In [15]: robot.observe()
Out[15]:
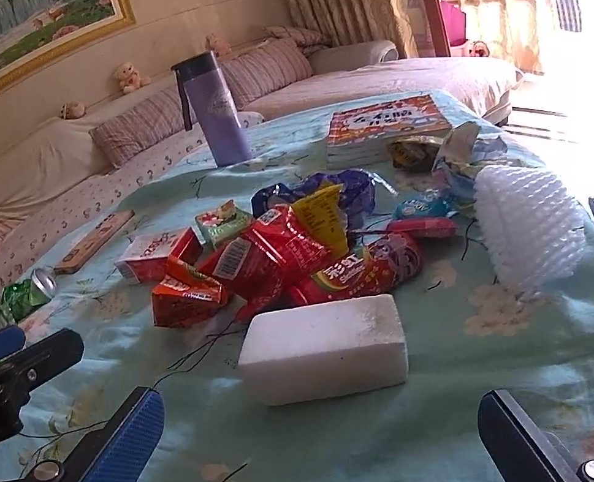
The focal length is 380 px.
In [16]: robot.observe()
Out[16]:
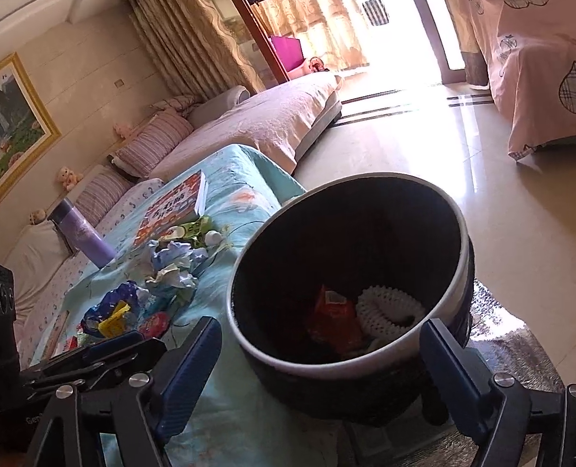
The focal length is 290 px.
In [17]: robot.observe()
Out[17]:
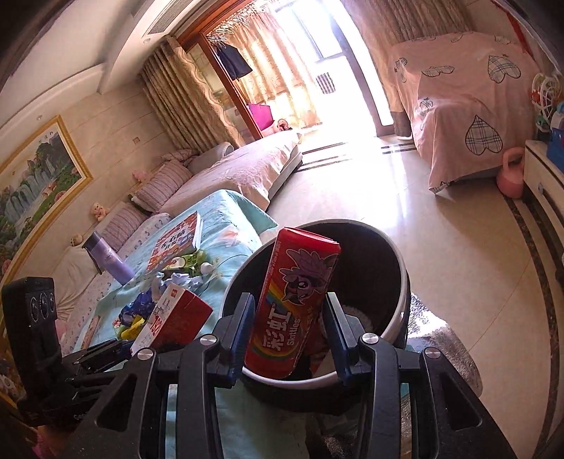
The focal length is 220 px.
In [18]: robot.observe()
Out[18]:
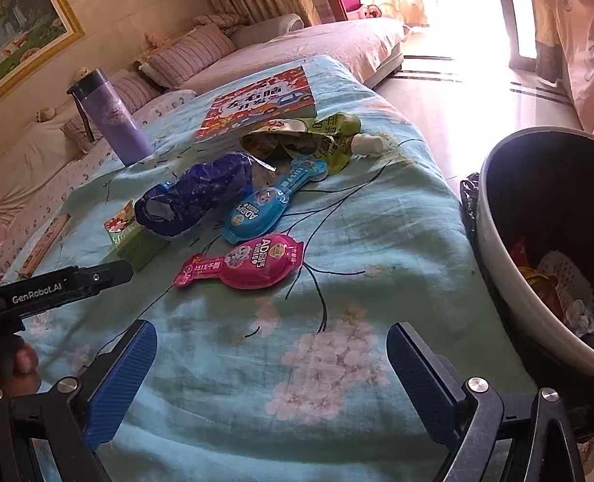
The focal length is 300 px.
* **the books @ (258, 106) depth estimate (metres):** 0.37
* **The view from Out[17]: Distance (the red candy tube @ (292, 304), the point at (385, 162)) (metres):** 1.64
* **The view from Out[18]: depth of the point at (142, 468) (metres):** 0.12
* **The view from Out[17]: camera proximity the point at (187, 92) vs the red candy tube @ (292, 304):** red candy tube @ (292, 304)
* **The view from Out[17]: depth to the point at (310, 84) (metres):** 2.87
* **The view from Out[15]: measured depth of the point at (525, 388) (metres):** 0.15
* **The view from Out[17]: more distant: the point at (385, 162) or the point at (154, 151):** point at (154, 151)
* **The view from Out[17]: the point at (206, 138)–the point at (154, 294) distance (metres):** 2.67
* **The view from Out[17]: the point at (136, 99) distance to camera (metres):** 2.20
